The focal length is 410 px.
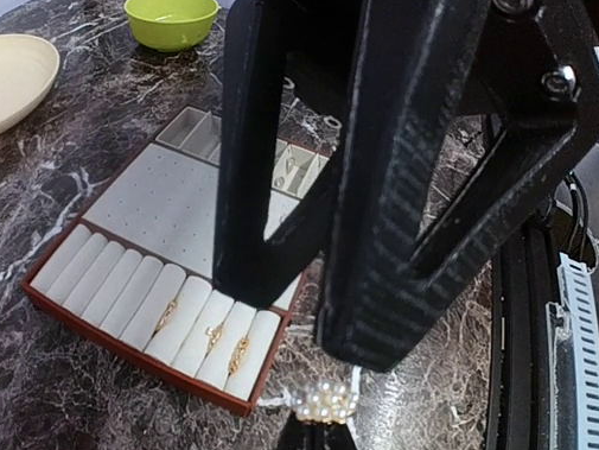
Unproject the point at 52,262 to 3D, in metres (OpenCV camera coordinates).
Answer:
(-0.152, 0.025, 0.220)

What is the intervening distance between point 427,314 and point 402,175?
24 millimetres

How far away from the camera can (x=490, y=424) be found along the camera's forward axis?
0.233 metres

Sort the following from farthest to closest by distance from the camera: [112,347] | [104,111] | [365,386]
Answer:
[104,111]
[365,386]
[112,347]

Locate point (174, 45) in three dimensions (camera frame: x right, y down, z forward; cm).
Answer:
(-14.2, -20.1, 41.5)

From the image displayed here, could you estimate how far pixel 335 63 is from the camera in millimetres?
101

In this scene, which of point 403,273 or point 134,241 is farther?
point 134,241

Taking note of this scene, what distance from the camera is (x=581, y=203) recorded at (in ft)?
1.359

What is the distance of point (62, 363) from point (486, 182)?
237 millimetres

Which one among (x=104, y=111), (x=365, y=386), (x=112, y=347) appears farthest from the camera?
(x=104, y=111)

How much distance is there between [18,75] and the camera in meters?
0.343

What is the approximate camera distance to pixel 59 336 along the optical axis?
21.2 cm

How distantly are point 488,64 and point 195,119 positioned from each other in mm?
296

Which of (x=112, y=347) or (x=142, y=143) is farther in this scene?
(x=142, y=143)

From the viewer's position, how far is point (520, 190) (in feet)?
0.220

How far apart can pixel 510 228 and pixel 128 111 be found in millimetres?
365

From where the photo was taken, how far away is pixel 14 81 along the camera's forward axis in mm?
338

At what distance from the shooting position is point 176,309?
0.720ft

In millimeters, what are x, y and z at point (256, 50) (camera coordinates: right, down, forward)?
(-10, -40, 87)

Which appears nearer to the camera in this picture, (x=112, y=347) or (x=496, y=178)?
(x=496, y=178)

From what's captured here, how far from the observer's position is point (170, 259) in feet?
0.787

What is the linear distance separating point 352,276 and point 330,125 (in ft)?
1.190

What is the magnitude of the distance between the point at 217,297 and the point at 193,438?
0.273 ft
